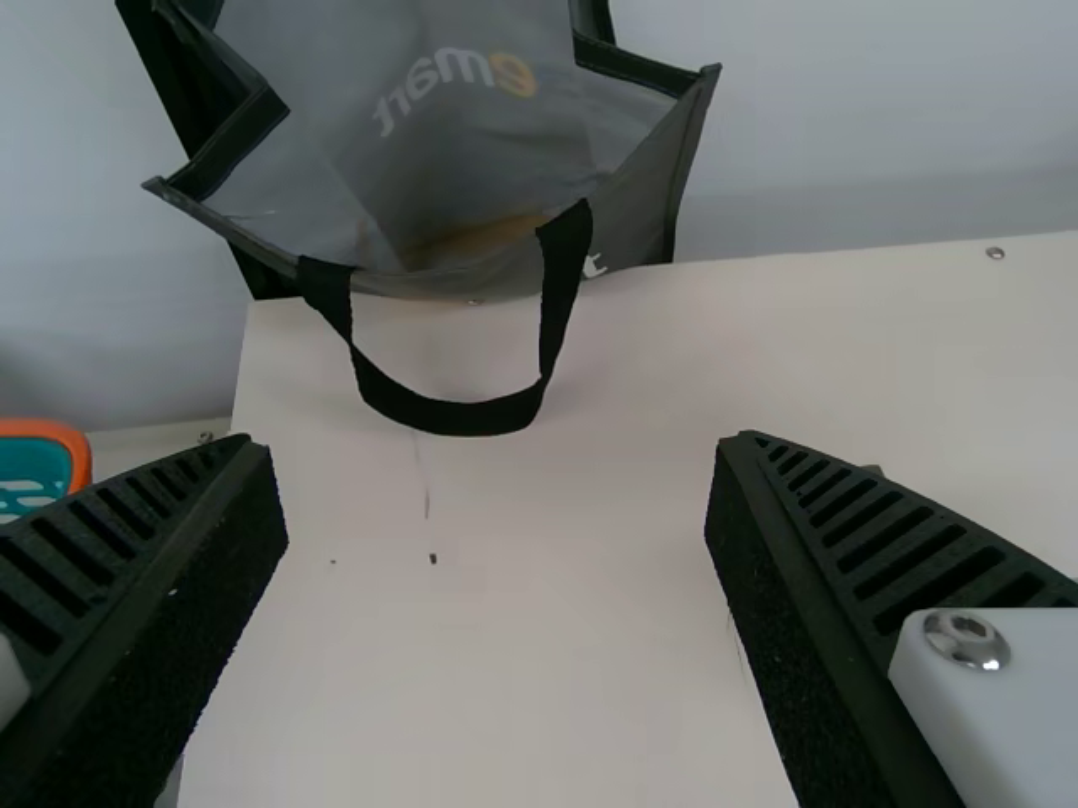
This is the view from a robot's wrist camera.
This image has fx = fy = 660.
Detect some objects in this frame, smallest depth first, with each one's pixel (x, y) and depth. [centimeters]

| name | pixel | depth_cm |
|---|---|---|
| orange and teal container | [42, 462] | 38.8 |
| gray tote bag | [447, 148] | 58.0 |

